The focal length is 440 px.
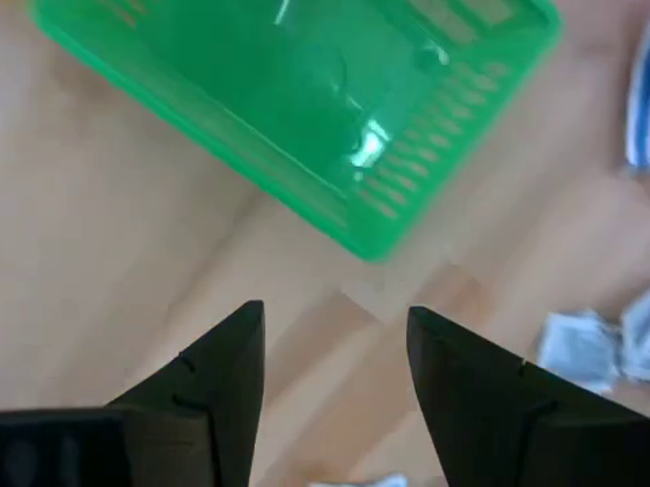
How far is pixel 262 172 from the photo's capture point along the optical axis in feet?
0.545

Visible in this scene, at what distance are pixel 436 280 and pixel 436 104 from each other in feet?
0.305

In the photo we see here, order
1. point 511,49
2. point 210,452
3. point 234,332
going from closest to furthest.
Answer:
point 210,452
point 234,332
point 511,49

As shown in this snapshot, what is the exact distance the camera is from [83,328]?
220 millimetres

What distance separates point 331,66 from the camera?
0.207 meters

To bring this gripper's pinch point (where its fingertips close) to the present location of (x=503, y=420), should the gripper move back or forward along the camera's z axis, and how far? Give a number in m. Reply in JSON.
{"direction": "back", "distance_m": 0.042}

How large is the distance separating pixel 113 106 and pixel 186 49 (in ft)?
0.142

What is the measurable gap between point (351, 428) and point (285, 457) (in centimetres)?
4.2

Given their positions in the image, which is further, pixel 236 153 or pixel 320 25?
pixel 320 25

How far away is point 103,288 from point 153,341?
38 mm

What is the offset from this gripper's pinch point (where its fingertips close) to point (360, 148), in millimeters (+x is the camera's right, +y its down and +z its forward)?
(13, -67, 107)

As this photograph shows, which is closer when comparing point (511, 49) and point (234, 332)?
point (234, 332)

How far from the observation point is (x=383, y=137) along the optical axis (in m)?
0.217

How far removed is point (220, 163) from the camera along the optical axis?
0.694 feet

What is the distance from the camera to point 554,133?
0.230 metres

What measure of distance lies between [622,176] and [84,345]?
0.980 ft

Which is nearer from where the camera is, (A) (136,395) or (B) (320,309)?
(A) (136,395)

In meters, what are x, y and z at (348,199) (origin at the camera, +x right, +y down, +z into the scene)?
(0.011, -0.021, 0.215)

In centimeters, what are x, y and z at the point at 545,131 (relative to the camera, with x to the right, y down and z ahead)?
(11.2, -5.7, 22.9)

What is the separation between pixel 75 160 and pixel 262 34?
0.349ft

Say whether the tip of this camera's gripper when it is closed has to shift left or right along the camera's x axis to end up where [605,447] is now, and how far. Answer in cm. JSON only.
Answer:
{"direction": "right", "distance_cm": 2.6}

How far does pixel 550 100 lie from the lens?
8.89 inches

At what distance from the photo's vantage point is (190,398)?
6.1 centimetres

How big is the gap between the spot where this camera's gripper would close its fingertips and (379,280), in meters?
0.130

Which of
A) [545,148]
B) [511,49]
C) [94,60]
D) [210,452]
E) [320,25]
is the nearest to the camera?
[210,452]

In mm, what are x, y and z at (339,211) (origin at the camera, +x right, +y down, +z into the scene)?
(6, -14, 192)

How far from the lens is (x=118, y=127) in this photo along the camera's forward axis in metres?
0.202
